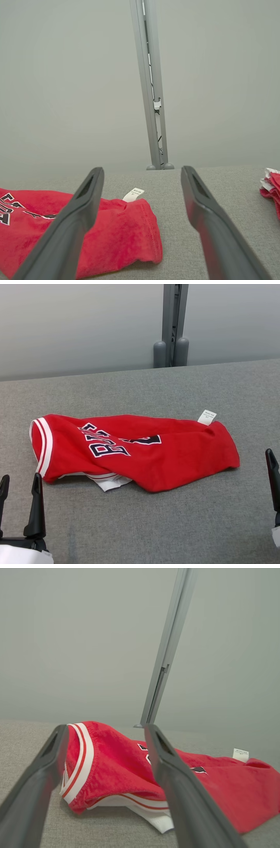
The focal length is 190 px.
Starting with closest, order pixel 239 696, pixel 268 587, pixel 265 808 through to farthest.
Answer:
pixel 265 808, pixel 268 587, pixel 239 696

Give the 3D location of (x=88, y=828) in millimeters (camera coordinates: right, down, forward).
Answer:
(-58, 136, 211)

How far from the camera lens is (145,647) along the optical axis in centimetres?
68.5

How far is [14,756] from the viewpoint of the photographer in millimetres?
288

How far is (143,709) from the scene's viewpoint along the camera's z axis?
785 millimetres

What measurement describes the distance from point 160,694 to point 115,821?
23.64 inches

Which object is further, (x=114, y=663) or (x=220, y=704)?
(x=220, y=704)

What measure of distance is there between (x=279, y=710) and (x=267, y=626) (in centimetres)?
40.6

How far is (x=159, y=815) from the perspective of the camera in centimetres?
23.4

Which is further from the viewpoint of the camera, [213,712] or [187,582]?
[213,712]

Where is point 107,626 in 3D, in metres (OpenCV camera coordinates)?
(-0.107, -0.269, 0.617)

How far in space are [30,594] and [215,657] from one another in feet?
2.240

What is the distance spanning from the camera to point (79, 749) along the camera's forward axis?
235 mm

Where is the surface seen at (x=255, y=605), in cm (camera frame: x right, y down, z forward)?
(42.1, -37.5, 74.4)

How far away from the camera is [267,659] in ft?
2.790

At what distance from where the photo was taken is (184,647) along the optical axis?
2.421ft

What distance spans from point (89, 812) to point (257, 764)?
28.6 cm

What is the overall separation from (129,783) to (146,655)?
558 millimetres

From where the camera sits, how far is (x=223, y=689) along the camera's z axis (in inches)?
33.67

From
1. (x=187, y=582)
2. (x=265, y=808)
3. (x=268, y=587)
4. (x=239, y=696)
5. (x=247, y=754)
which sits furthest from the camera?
(x=239, y=696)

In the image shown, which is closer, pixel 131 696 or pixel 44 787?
pixel 44 787

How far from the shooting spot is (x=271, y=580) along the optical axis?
0.720 m

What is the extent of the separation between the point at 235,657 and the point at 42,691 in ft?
2.468
